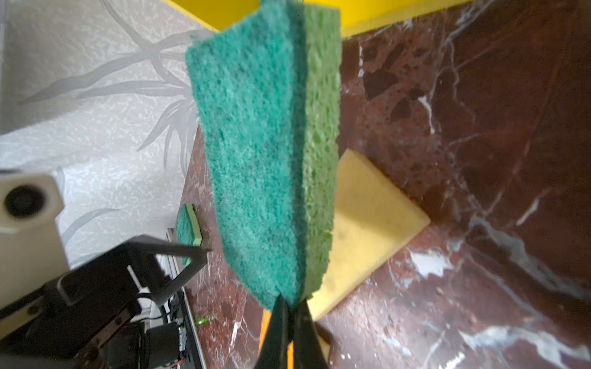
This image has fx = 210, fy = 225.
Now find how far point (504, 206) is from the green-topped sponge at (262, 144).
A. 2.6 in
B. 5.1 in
B
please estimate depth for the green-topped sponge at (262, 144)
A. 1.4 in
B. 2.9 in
B
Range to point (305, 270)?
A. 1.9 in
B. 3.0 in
B
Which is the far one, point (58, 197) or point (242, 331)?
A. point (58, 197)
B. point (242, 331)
B
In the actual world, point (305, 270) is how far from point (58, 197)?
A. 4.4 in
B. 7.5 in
B
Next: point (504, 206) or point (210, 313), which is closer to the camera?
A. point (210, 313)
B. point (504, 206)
B
